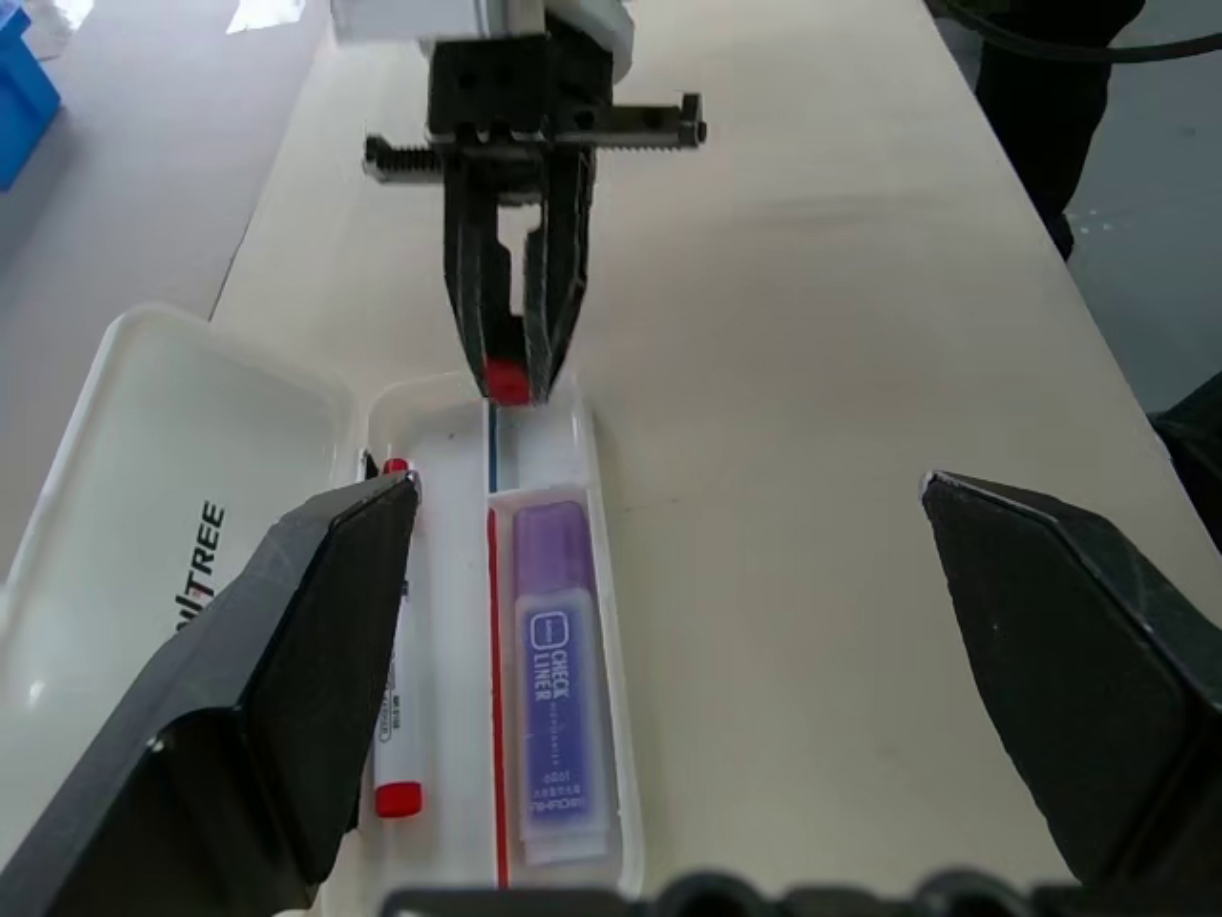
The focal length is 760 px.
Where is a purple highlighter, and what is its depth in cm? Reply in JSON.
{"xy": [562, 763], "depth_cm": 21.3}
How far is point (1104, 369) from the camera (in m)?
0.272
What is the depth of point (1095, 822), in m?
0.071
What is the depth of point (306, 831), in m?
0.069
